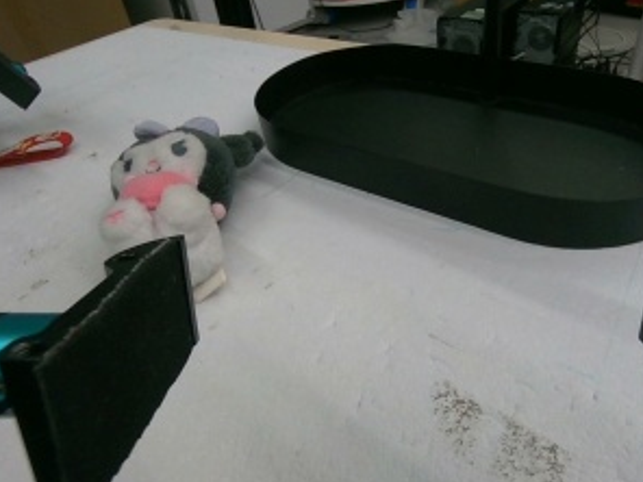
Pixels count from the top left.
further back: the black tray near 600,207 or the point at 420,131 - The point at 420,131
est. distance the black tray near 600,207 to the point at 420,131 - 0.152 m
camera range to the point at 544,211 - 0.216 m
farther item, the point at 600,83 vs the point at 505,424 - The point at 600,83
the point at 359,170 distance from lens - 0.277 m
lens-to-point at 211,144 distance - 0.264 m
